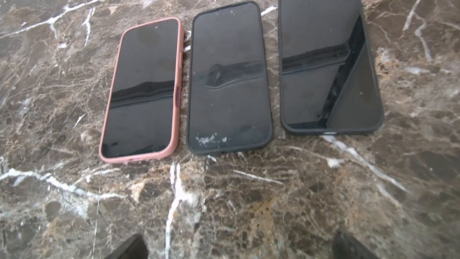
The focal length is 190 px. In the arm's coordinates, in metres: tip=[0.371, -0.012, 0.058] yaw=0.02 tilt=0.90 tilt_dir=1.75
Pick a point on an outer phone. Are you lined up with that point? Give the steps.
Outer phone: pixel (329, 57)
Where the gripper would land if lowered vertically: (251, 237)
Gap right in the picture ≈ 0.074 m
Gap up in the picture ≈ 0.132 m
Picture right, in the arm's axes = (cos(yaw), sin(yaw)) = (cos(0.02), sin(0.02)) = (1.000, 0.020)
Picture up, in the arm's axes = (-sin(yaw), cos(yaw)) = (-0.020, 1.000)
Move = gap right × picture right + gap up × picture up = 0.074 × (1.000, 0.020) + 0.132 × (-0.020, 1.000) = (0.071, 0.133) m
Target = tip + move = (0.371, -0.012) + (0.071, 0.133) = (0.442, 0.121) m
Length of the move = √(0.071² + 0.133²) = 0.151 m
Lined up (within 0.02 m)? 0.151 ≥ 0.02, so no
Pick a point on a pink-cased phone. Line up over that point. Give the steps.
Pink-cased phone: pixel (143, 90)
Where the gripper would land if lowered vertically: (251, 237)
Gap right in the picture ≈ -0.100 m
Gap up in the picture ≈ 0.120 m
Picture right, in the arm's axes = (cos(yaw), sin(yaw)) = (cos(0.02), sin(0.02)) = (1.000, 0.020)
Picture up, in the arm's axes = (-sin(yaw), cos(yaw)) = (-0.020, 1.000)
Move = gap right × picture right + gap up × picture up = -0.100 × (1.000, 0.020) + 0.120 × (-0.020, 1.000) = (-0.102, 0.118) m
Target = tip + move = (0.371, -0.012) + (-0.102, 0.118) = (0.269, 0.106) m
Length of the move = √((-0.102)² + 0.118²) = 0.156 m
Lined up before the move (within 0.02 m)? 0.156 ≥ 0.02, so no
